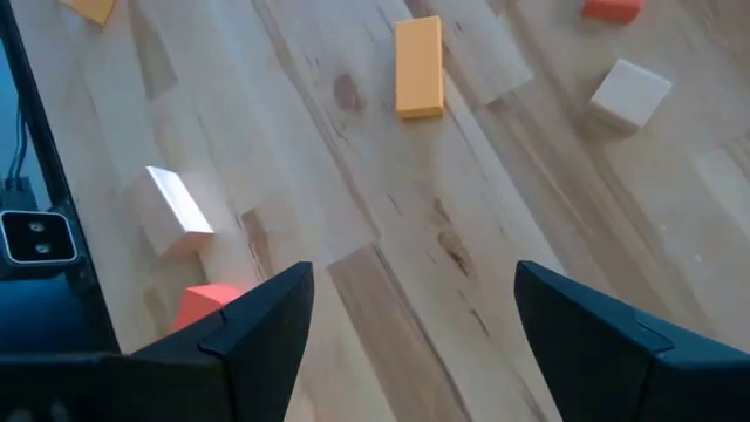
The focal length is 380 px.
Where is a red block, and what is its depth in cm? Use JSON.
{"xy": [206, 298], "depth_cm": 24.5}
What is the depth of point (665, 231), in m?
0.210
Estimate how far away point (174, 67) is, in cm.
30.8
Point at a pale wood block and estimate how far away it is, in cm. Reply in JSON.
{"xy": [631, 93], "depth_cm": 20.8}
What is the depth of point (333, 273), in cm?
25.5
